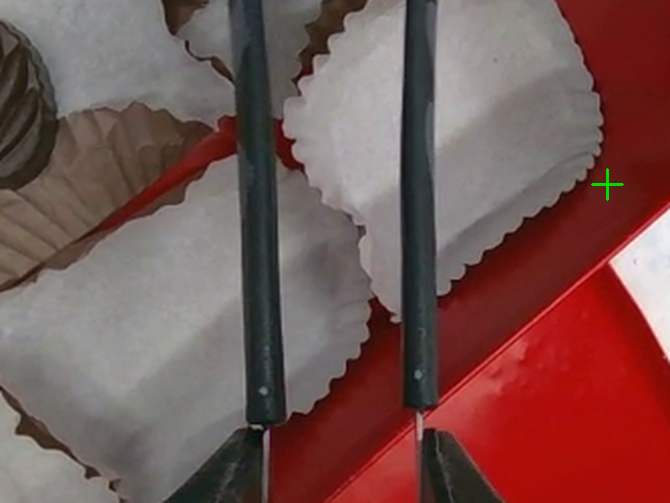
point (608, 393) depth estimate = 27.1 centimeters
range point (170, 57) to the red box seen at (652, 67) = 11.1 centimeters
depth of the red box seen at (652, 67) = 20.7 centimeters
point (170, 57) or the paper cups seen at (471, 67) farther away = the paper cups seen at (471, 67)
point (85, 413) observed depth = 21.0 centimeters
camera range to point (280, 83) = 19.9 centimeters
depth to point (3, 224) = 19.2 centimeters
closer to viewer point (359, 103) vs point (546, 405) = point (359, 103)
